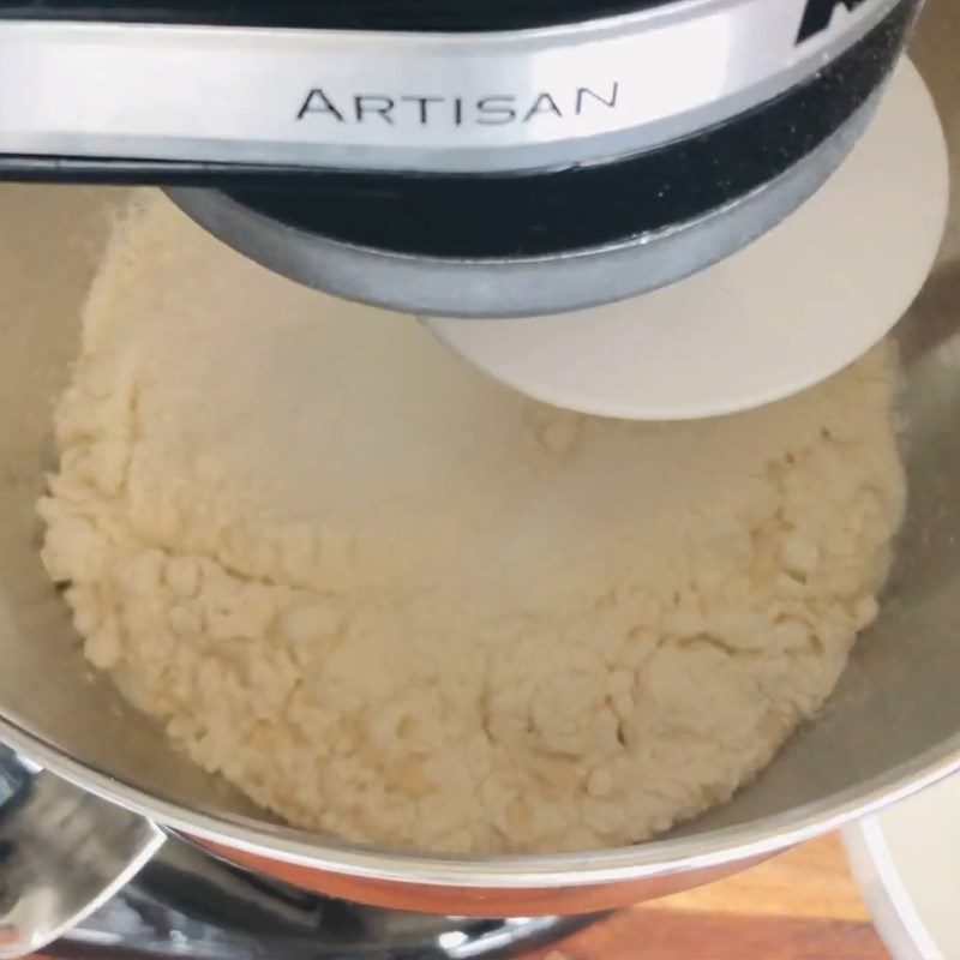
The actual distance between the crumbly dough @ (448, 562) and the mixer logo text @ (457, 108) is close to 6.8 inches.
From the viewpoint of this photo, the crumbly dough @ (448, 562) is 16.1 inches away.
The overall length of the mixer logo text @ (457, 108) works out to 1.7 inches.
Taking its longest dimension, the crumbly dough @ (448, 562) measures about 7.1 inches.
